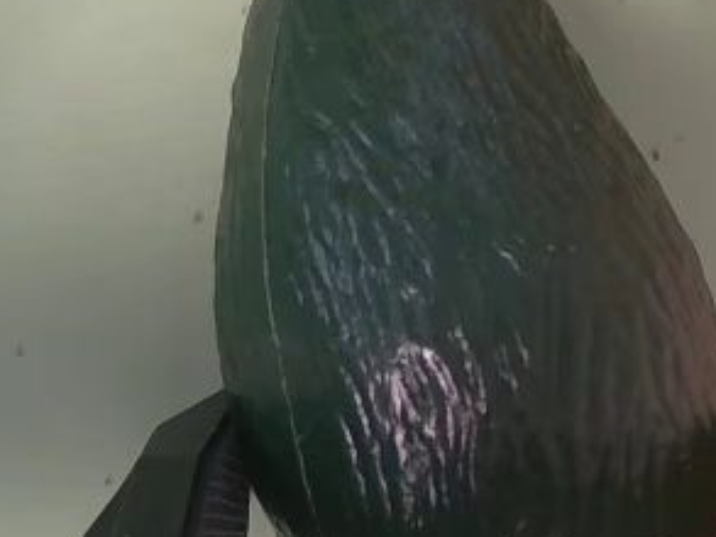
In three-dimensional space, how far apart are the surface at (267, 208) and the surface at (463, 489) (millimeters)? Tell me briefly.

It comes to 35 mm.

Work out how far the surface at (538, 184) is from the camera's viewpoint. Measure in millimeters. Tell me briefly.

96 mm.

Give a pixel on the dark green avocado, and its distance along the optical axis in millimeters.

(467, 382), 93 mm

